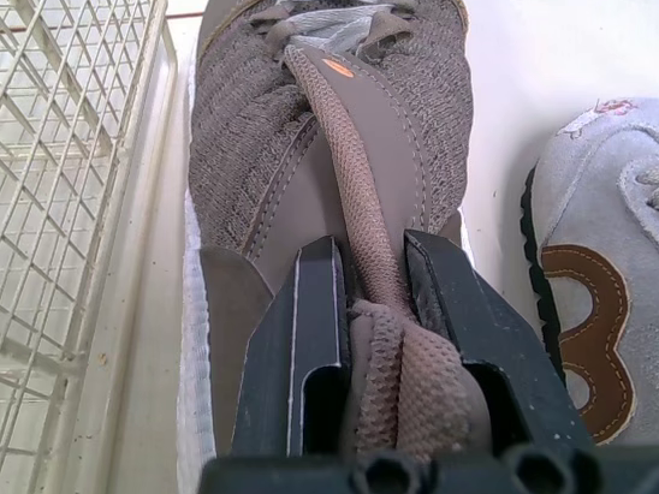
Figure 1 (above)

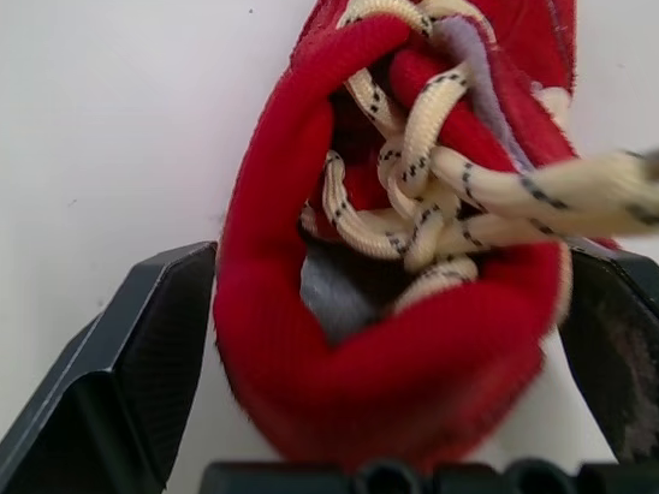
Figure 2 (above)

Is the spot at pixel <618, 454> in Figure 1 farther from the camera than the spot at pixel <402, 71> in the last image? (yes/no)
No.

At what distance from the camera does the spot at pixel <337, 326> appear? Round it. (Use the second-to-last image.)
7 cm.

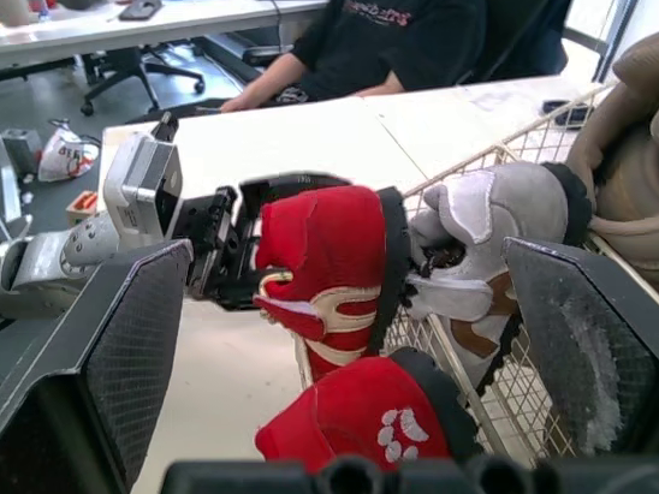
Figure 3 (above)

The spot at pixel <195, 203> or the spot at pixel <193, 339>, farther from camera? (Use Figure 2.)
The spot at pixel <195, 203>.

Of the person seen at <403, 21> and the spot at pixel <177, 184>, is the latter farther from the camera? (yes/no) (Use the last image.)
No.

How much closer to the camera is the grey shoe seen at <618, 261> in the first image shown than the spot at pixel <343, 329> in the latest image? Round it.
10 cm.

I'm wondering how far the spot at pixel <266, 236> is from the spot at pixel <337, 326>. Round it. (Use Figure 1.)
4 cm.

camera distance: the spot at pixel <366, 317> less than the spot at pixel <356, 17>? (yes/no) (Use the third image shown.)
Yes.

